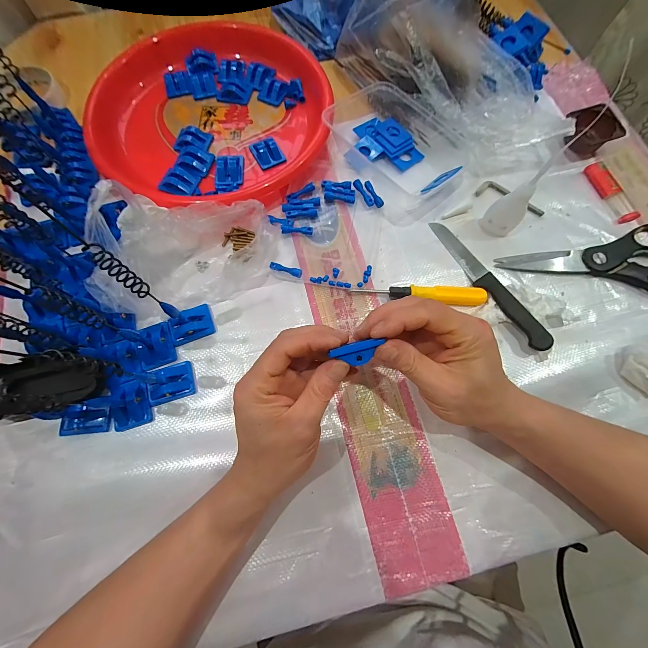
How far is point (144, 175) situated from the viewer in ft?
1.15

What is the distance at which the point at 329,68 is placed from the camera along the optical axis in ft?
1.42

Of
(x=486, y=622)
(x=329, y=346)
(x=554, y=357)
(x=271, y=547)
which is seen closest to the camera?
(x=329, y=346)

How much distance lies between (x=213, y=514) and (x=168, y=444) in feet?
0.33

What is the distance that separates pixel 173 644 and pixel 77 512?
0.446 feet

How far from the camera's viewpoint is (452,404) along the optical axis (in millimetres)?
212

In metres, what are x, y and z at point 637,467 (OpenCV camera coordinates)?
(0.224, 0.102, 0.207)

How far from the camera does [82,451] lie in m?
0.27

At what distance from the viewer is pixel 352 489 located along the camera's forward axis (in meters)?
0.26

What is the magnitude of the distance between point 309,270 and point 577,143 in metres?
0.38

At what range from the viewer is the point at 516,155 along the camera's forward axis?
0.37m

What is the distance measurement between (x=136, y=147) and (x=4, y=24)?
38.2 centimetres

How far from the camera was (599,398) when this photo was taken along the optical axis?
28.4 cm

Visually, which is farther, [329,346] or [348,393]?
[348,393]

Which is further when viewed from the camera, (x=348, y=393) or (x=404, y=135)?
(x=404, y=135)

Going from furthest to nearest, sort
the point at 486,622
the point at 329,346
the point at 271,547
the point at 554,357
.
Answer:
the point at 486,622 > the point at 554,357 > the point at 271,547 > the point at 329,346

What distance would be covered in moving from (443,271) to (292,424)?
0.778 feet

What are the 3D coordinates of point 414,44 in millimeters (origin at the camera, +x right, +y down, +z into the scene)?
(102, -317, 328)

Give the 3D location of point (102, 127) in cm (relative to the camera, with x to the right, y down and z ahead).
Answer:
(-27.4, -24.3, 35.9)

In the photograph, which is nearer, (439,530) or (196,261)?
(439,530)

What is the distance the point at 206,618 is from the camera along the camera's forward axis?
23.7cm

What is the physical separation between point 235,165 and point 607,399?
1.578 feet

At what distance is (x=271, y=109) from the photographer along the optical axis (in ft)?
1.30
